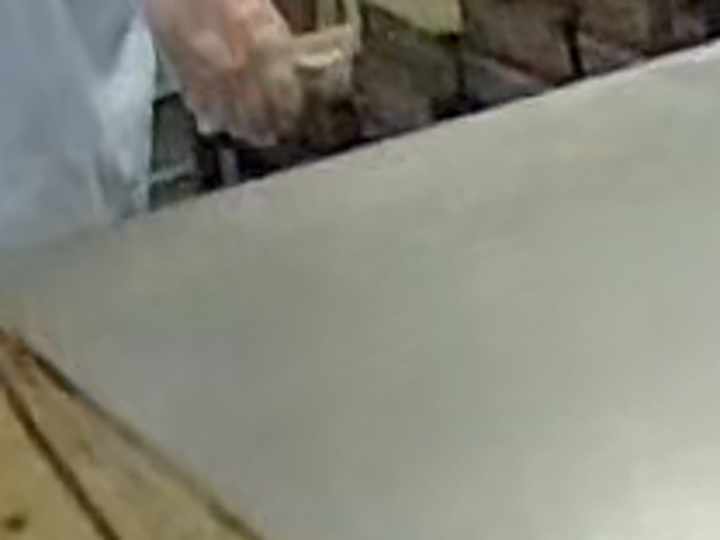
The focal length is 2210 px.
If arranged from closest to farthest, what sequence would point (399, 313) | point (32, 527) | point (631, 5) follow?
point (32, 527) → point (399, 313) → point (631, 5)

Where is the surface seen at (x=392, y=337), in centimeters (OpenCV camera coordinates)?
(1.7, 3.5, 114.4)

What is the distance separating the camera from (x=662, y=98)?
1333 millimetres

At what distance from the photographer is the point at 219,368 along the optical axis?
1.117 m

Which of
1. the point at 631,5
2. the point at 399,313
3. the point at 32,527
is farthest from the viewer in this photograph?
the point at 631,5

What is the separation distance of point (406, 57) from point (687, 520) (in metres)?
1.003

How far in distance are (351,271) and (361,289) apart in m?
0.013

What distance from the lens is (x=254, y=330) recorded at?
114.1 centimetres

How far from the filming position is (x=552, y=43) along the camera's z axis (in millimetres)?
1791

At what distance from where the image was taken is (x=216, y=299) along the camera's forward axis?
3.780 ft

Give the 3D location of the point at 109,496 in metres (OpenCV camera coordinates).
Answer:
(-0.109, 0.098, 0.958)

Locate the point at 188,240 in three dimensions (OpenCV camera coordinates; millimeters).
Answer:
(-92, -16, 1185)

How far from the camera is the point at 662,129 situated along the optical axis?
131.4 cm

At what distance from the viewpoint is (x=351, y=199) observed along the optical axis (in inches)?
48.15

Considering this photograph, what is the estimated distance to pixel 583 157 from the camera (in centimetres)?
126.7

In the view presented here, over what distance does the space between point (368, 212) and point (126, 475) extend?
28.7 cm

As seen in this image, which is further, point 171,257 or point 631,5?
point 631,5

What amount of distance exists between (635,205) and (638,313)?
94 mm

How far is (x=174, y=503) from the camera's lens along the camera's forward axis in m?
0.961

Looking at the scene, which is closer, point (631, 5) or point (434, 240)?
point (434, 240)

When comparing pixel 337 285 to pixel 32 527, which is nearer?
pixel 32 527

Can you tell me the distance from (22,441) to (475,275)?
11.47 inches

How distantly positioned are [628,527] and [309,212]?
29.9 centimetres
